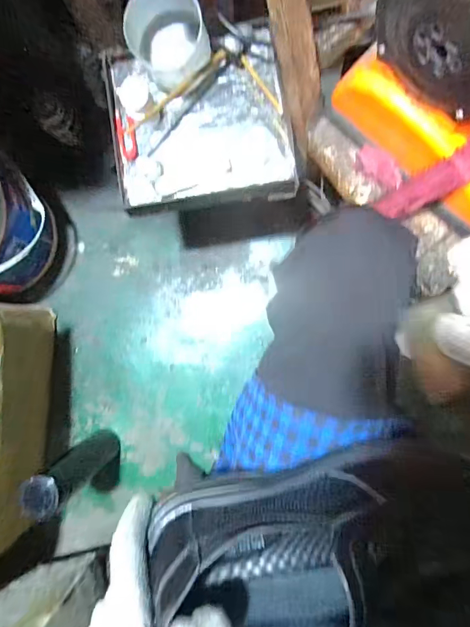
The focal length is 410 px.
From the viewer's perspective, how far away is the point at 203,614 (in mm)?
248

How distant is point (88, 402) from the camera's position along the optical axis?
31.21 inches

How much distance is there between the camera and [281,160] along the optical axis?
0.509m

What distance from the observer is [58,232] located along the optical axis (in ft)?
2.692

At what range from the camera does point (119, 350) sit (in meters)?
0.797

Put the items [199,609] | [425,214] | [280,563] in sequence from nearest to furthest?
[199,609] < [280,563] < [425,214]

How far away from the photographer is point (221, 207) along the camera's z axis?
764mm

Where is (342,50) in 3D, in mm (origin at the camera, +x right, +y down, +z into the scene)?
(117, -287, 445)

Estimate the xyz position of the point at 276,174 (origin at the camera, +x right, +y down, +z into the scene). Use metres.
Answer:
(0.051, -0.173, 0.508)

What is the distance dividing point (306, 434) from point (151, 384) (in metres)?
0.518

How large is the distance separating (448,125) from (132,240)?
0.575 metres

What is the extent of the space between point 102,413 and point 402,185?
652 mm

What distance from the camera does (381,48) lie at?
1.218ft

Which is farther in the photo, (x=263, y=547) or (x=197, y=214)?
(x=197, y=214)

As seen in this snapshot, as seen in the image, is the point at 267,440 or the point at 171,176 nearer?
the point at 267,440

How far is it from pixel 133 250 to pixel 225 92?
36.4cm

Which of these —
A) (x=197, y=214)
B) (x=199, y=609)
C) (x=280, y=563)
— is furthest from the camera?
(x=197, y=214)

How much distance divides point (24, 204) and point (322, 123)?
1.619ft

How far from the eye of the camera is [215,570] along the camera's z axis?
312 millimetres

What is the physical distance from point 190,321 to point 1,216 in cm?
35.7

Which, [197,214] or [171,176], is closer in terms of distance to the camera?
[171,176]

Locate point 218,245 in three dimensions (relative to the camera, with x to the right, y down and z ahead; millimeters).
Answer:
(-31, -130, 783)

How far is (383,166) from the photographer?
46.7 cm
